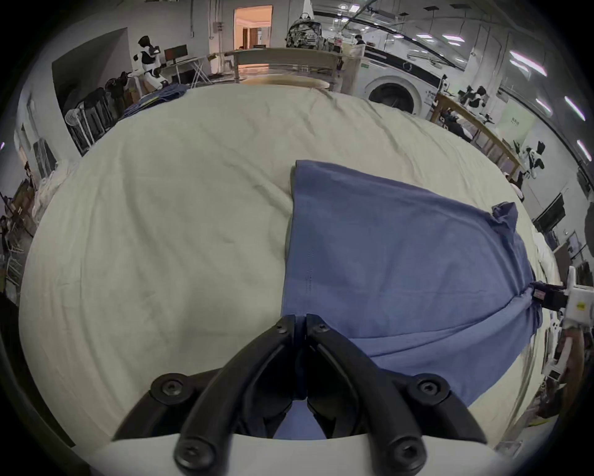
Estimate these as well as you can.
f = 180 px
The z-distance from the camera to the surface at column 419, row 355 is 0.13 m.
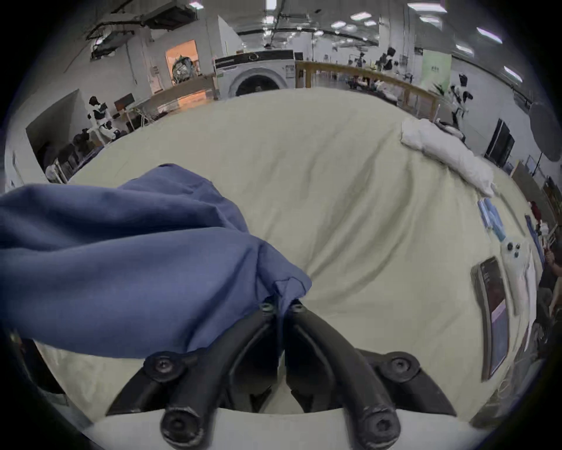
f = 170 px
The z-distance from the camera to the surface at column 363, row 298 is 0.12 m.
